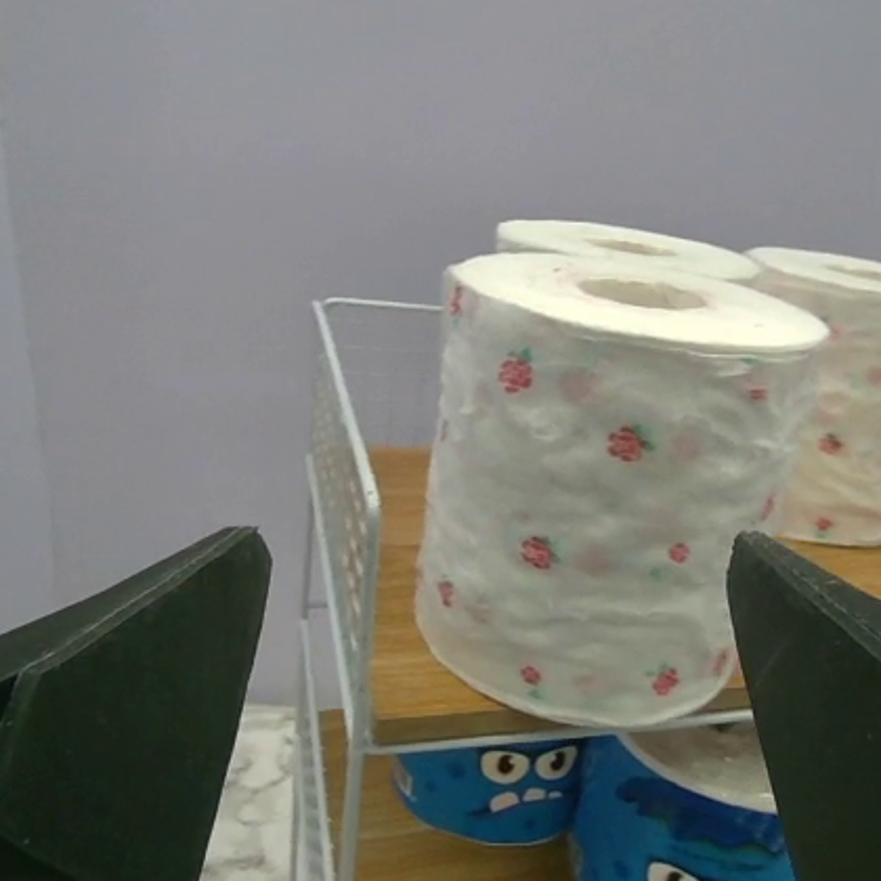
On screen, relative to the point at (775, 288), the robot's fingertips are lower.
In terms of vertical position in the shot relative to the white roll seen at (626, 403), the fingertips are further down.
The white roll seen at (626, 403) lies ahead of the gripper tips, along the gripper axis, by 5 cm.
